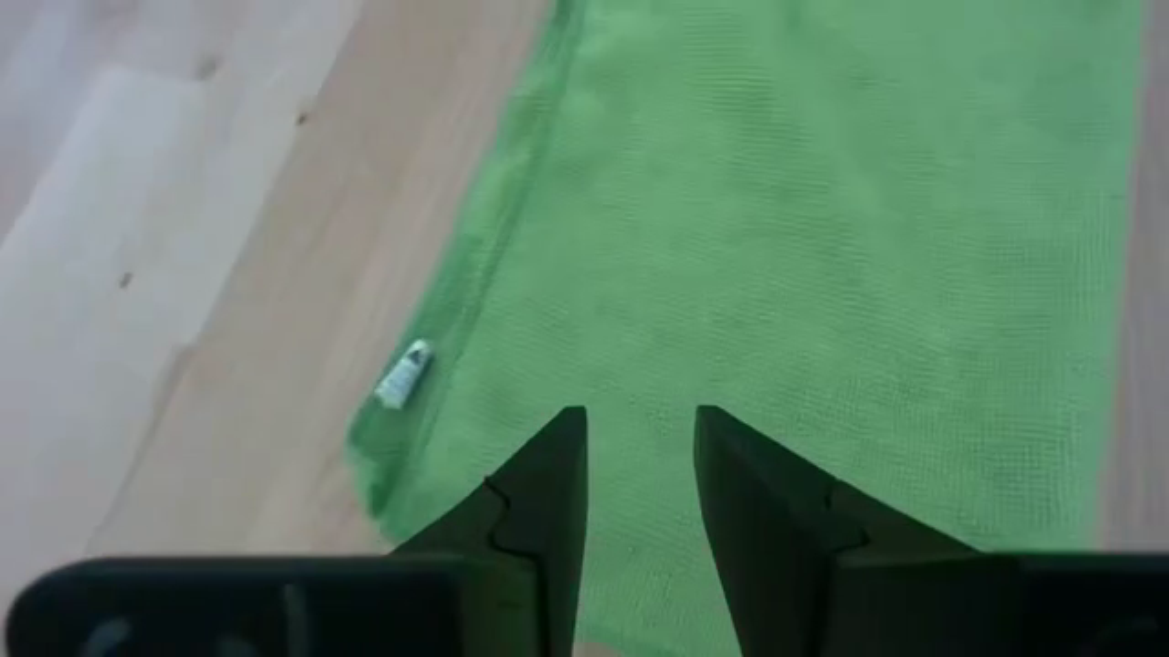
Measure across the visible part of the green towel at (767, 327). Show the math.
Physical size ≈ 21.4 cm
Opposite edges: (413, 327), (1113, 327)
Apparent size = 1113 - 413 = 700 px
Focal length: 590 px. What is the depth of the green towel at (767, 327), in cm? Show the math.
Depth = focal length × physical size / apparent size = 590 × 21.4 / 700 = 18.0 cm
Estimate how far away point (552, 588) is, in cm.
6.5
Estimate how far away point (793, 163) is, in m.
0.20
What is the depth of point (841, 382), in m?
0.18
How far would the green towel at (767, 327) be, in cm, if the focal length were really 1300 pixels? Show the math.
Depth = focal length × physical size / apparent size = 1300 × 21.4 / 700 = 39.7 cm
